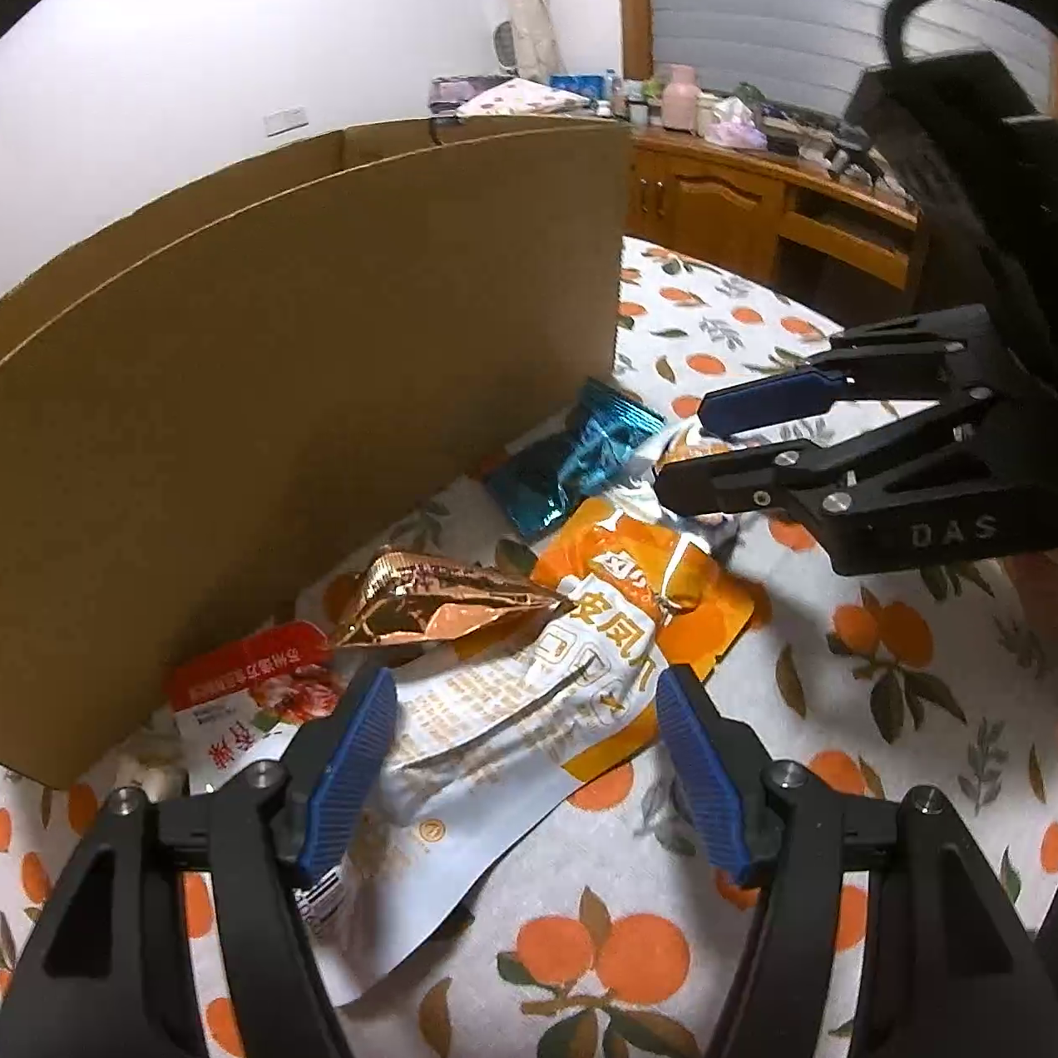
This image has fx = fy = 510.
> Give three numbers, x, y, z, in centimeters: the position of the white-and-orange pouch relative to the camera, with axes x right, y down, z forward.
(-0.1, 4.0, 12.3)
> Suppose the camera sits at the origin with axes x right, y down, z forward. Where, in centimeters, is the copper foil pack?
(-2.5, 1.5, 13.1)
